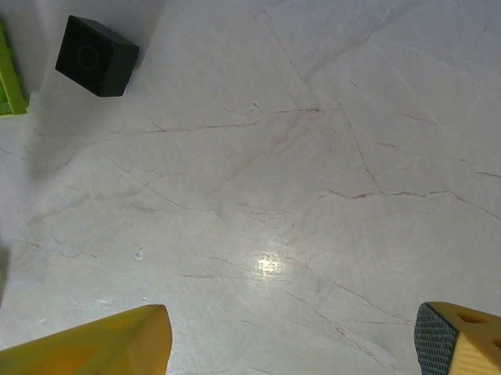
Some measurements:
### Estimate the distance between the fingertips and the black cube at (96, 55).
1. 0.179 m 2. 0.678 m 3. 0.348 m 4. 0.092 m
1

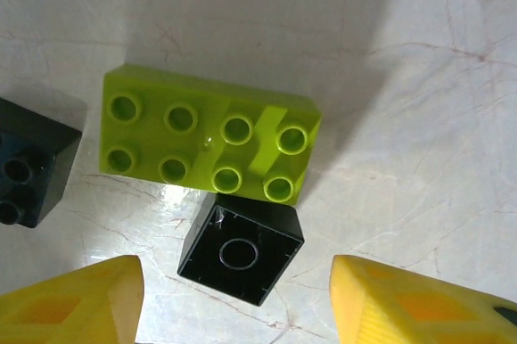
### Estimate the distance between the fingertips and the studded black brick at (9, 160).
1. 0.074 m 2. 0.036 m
1

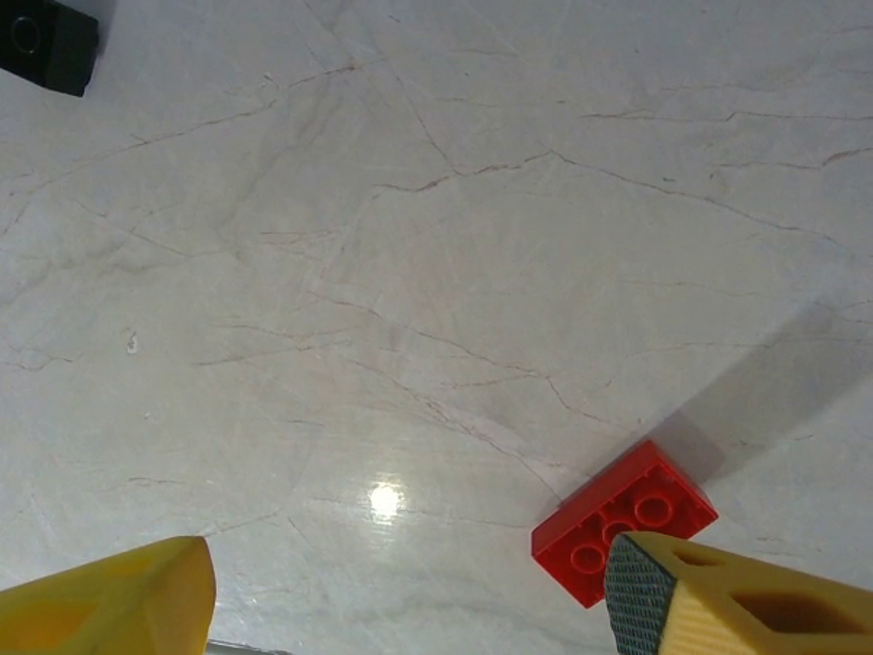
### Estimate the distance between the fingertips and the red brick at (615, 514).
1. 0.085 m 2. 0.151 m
2

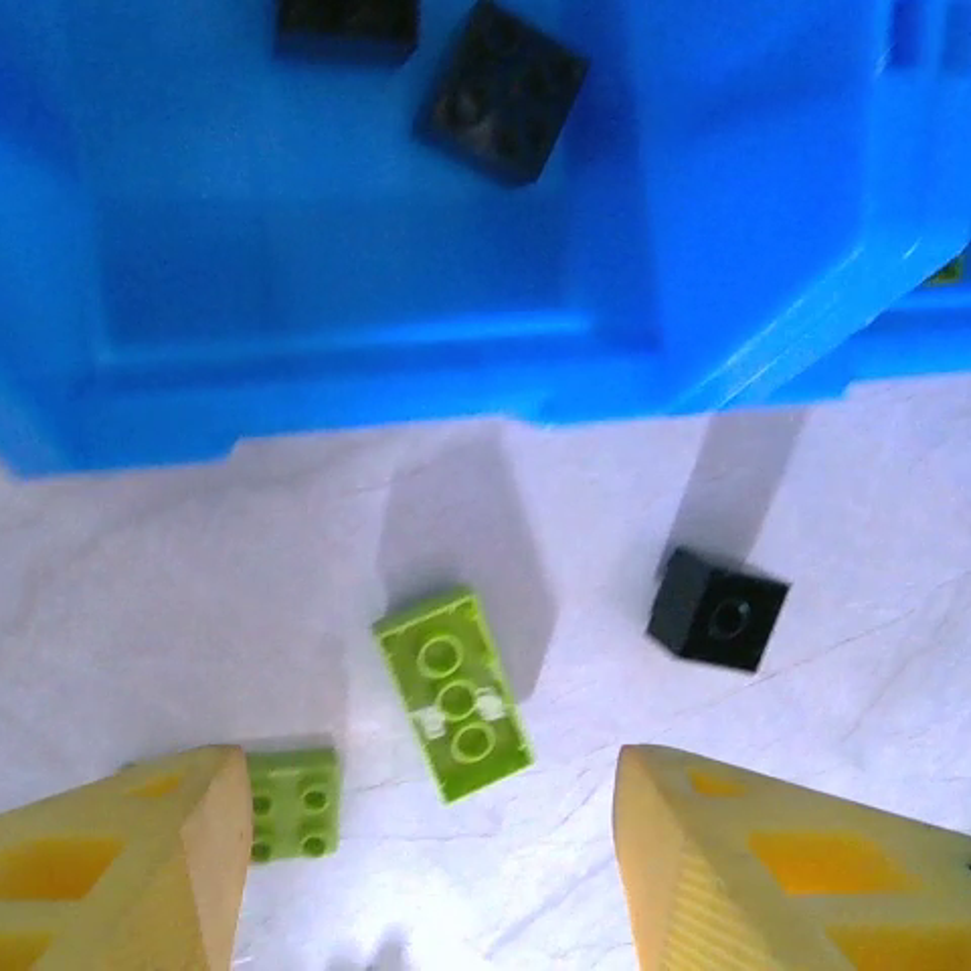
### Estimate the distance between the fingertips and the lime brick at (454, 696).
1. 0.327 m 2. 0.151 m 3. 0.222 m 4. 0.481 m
2

